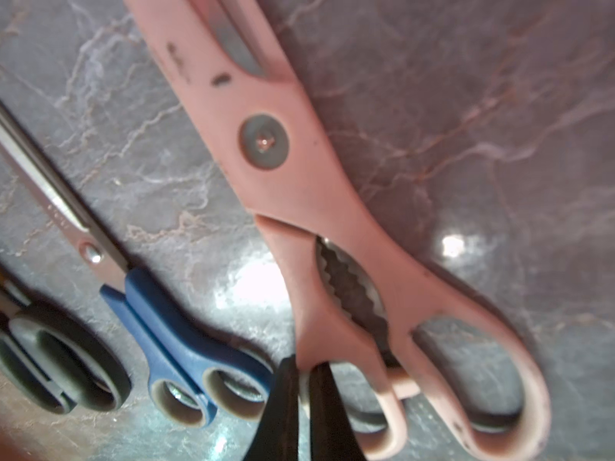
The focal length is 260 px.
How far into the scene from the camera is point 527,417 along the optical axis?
88 mm

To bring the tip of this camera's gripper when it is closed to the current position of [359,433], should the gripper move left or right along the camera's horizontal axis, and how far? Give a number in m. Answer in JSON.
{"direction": "right", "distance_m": 0.023}

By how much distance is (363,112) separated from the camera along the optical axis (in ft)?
0.206

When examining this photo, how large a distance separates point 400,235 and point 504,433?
82 millimetres

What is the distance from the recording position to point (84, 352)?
0.400 feet

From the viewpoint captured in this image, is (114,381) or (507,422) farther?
(114,381)

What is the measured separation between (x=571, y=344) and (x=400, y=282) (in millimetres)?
54

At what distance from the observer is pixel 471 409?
9.6cm

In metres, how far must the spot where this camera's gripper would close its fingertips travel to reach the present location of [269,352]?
0.018

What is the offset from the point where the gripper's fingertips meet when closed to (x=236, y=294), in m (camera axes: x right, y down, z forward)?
(-0.025, -0.028, 0.001)

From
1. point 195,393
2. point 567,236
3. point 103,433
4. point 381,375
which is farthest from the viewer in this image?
point 103,433

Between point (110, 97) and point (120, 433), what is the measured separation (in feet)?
0.661

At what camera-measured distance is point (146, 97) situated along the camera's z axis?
0.073 m

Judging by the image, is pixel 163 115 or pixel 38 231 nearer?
pixel 163 115

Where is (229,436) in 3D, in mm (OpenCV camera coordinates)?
(-43, 105, 142)

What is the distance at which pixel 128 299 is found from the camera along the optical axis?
10.1cm

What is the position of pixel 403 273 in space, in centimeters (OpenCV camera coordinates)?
(2.6, 1.1, 7.2)

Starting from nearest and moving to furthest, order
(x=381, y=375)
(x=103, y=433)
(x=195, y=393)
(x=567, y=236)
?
(x=567, y=236)
(x=381, y=375)
(x=195, y=393)
(x=103, y=433)

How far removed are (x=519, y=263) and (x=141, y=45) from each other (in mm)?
114

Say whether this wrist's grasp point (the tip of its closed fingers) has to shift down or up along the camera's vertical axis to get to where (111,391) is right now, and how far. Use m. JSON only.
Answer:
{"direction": "down", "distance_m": 0.027}

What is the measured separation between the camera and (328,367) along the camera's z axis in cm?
8.6

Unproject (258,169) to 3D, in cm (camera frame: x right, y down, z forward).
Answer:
(-1.2, -1.4, 6.4)

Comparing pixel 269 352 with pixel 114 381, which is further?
pixel 114 381

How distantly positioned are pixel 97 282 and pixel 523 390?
0.547ft

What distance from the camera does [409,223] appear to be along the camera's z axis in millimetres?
72

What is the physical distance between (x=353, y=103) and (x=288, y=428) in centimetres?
7.6

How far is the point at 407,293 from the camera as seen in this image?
74mm
